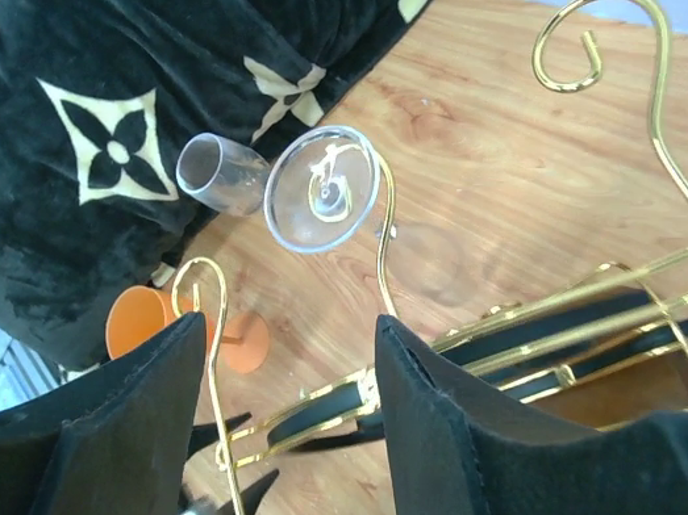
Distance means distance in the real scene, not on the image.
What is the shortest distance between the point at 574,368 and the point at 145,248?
0.471m

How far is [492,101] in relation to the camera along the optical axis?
528 mm

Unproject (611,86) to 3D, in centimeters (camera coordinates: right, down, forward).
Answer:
(24.1, -15.5, 47.6)

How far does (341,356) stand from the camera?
54.8 cm

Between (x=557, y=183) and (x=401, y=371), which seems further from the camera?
(x=557, y=183)

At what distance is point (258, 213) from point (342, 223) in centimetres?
39.9

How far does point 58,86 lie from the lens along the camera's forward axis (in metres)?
0.474

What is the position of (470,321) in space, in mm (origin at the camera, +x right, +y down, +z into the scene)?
(119, 60, 491)

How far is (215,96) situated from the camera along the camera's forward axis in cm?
52.6

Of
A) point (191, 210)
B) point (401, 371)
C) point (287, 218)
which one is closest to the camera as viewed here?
point (401, 371)

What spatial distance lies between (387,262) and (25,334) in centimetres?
45.1

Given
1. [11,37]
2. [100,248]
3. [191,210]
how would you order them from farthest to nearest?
[191,210] → [100,248] → [11,37]

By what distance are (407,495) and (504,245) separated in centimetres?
41.5

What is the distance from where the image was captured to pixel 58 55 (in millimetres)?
466

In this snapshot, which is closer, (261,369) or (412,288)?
(412,288)

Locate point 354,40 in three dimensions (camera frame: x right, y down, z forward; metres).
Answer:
(0.012, -0.254, 0.597)

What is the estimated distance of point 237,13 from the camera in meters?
0.494

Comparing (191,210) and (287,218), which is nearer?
(287,218)

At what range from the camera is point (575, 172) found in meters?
0.474

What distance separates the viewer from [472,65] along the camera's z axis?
1.796ft

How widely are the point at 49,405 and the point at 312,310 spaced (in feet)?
1.644

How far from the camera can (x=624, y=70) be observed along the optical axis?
0.474 meters

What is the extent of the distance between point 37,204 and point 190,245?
215 millimetres
